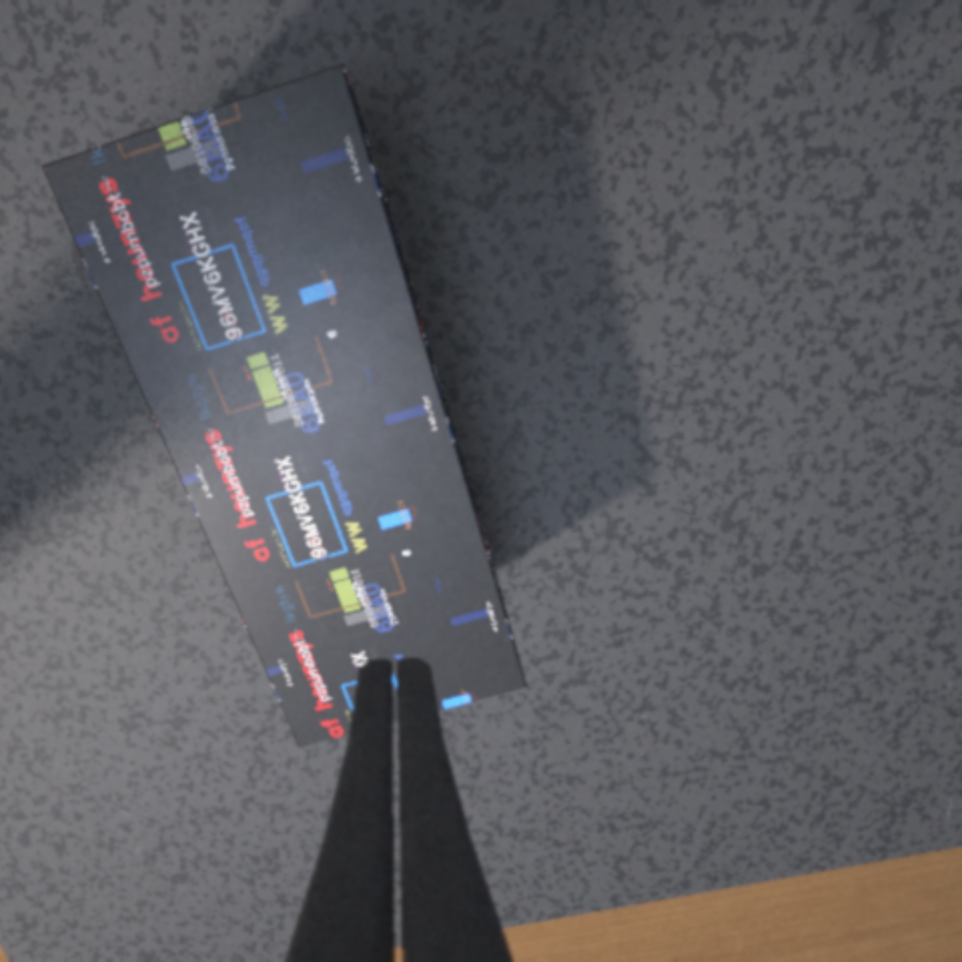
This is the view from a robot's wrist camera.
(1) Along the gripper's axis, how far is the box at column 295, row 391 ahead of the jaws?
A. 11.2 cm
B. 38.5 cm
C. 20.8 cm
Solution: A. 11.2 cm
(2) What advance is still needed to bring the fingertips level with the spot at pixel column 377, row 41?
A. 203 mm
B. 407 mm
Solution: A. 203 mm
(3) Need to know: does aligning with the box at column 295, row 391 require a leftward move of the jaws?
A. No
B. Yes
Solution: B. Yes
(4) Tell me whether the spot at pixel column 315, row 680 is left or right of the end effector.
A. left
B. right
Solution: A. left
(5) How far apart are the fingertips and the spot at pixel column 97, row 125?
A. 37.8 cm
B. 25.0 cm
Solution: B. 25.0 cm
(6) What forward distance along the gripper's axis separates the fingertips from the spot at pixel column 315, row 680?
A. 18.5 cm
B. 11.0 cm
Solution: B. 11.0 cm
